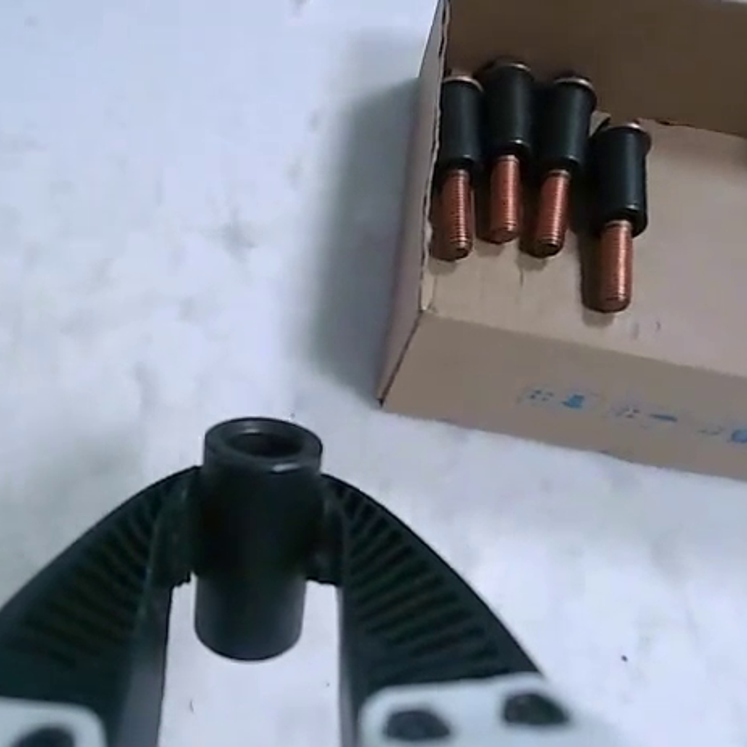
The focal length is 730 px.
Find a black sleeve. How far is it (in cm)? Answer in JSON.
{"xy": [254, 550], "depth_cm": 12.0}
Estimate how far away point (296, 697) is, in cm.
17.5
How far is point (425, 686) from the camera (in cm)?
8.3
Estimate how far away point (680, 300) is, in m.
0.235
